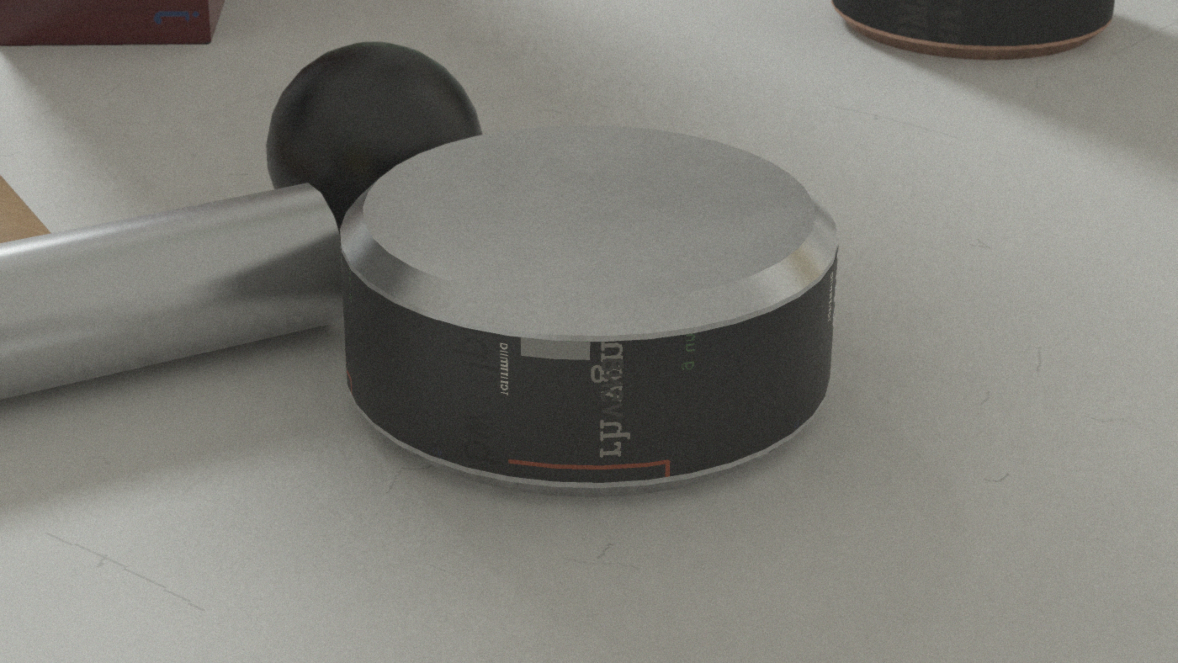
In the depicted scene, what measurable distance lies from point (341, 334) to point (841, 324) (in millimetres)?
94

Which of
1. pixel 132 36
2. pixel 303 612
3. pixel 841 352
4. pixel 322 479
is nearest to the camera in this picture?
pixel 303 612

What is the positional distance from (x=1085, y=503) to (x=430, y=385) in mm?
107

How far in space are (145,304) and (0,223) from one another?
33 mm

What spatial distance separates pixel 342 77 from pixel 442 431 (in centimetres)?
9.3

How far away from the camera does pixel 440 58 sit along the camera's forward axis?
0.543 m

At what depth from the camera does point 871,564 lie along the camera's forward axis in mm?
330

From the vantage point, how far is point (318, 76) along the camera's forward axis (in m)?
0.412

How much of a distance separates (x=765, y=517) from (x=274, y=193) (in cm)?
11.3

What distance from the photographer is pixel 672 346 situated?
334 mm

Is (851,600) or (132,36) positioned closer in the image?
(851,600)

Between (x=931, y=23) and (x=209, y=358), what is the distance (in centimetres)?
23.0

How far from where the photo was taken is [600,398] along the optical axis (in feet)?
1.100

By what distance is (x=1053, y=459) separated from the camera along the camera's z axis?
0.360 metres

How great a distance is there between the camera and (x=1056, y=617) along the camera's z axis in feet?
1.042

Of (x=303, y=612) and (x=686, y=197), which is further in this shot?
(x=686, y=197)

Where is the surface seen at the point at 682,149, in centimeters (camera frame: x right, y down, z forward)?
(1.7, -3.3, 39.1)

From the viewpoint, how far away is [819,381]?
364 millimetres

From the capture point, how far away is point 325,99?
1.338ft

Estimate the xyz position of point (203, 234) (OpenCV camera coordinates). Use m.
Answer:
(-0.068, -0.017, 0.380)

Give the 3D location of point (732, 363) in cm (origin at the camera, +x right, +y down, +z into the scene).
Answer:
(2.3, 0.5, 34.0)

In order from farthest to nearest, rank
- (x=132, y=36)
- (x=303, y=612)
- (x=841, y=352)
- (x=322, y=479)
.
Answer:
(x=132, y=36) > (x=841, y=352) > (x=322, y=479) > (x=303, y=612)
